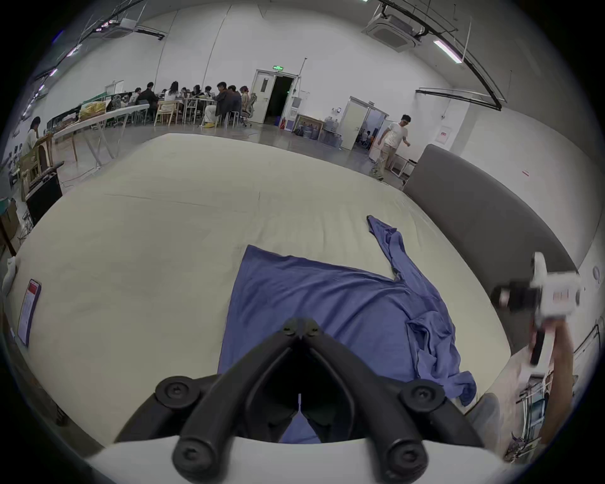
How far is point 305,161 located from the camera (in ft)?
3.358

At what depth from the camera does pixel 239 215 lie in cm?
44.5

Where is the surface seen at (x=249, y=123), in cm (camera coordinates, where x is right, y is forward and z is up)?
(-184.4, 518.8, 417.8)

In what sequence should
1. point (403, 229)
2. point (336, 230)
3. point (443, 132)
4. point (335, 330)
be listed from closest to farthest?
point (335, 330)
point (336, 230)
point (403, 229)
point (443, 132)

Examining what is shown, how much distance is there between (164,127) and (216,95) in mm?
1504

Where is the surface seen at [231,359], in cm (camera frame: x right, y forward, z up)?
(-9.9, 20.3, -16.2)

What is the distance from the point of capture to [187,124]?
349.2 centimetres

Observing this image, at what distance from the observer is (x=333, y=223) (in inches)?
21.80

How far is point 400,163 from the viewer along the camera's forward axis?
642.0cm

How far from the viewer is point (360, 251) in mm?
485

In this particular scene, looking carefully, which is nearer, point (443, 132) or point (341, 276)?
point (341, 276)

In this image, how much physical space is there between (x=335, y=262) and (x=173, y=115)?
572.0cm

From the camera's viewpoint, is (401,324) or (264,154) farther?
(264,154)

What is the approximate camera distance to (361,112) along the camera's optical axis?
547.9cm

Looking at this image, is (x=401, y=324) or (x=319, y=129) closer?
(x=401, y=324)

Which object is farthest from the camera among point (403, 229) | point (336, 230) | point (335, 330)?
point (403, 229)

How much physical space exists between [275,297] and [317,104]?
7181mm

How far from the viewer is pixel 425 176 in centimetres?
111.2

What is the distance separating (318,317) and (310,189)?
1.746 ft

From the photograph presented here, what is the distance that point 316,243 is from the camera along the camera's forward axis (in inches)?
17.81

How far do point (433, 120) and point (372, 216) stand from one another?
8.950 meters

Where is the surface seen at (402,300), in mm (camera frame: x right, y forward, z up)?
(241, 375, -140)

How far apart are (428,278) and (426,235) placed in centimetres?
38.1
